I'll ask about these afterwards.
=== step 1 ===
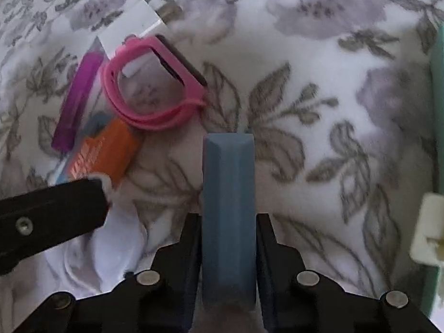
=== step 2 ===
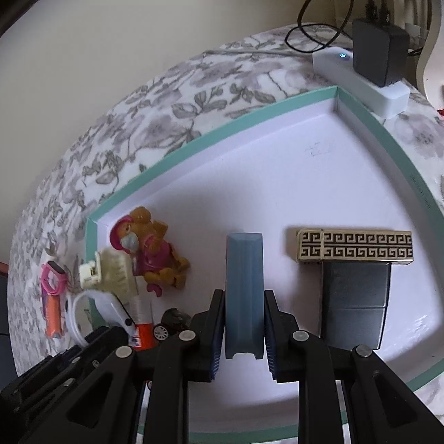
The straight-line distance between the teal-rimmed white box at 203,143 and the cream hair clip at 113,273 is 14 cm.
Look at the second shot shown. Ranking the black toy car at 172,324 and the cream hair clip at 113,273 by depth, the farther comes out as the cream hair clip.
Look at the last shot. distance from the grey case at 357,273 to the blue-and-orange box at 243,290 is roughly 6 cm
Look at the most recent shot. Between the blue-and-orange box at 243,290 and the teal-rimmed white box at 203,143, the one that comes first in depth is the blue-and-orange box.
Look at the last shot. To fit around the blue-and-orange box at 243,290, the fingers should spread 2 cm.
